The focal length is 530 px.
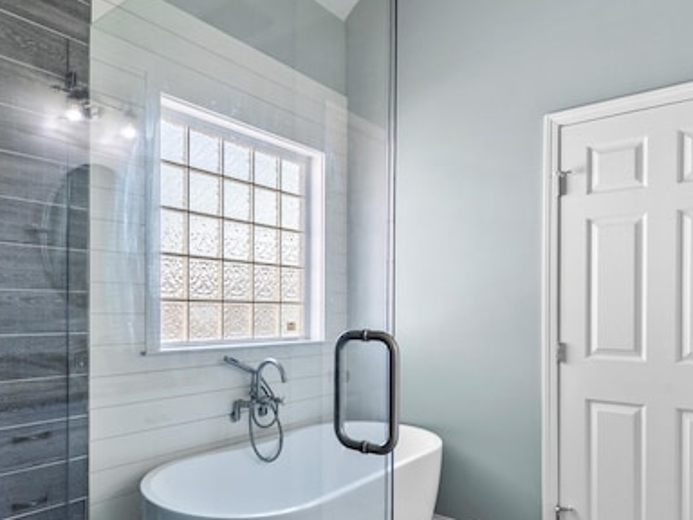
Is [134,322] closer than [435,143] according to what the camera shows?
Yes

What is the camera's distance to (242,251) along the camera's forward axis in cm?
143

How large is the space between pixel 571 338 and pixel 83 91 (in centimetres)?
211

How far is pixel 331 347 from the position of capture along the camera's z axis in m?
1.35

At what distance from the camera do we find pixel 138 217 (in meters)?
1.45

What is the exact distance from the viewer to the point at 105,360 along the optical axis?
1.42m

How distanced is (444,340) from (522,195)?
78 cm

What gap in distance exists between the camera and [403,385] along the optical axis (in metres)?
2.79

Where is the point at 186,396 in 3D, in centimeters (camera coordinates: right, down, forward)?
(-43, 37, 138)

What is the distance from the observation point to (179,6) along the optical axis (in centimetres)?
150

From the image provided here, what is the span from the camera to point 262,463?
1.38 metres

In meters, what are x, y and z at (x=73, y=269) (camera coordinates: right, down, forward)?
(-0.78, 0.03, 1.46)

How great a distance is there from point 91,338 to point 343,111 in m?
0.92

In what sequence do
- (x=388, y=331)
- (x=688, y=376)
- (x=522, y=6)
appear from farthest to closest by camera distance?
1. (x=522, y=6)
2. (x=688, y=376)
3. (x=388, y=331)

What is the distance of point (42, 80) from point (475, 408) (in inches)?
87.4

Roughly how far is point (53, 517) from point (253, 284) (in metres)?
0.86

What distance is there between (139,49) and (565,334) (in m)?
2.01

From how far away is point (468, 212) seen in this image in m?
2.72

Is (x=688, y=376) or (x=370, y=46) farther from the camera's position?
(x=688, y=376)

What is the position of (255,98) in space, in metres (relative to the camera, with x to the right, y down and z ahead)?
(-0.24, -0.42, 1.43)

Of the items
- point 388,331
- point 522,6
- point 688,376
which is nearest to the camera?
point 388,331

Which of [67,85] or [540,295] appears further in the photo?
[540,295]

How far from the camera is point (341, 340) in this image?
4.42 ft
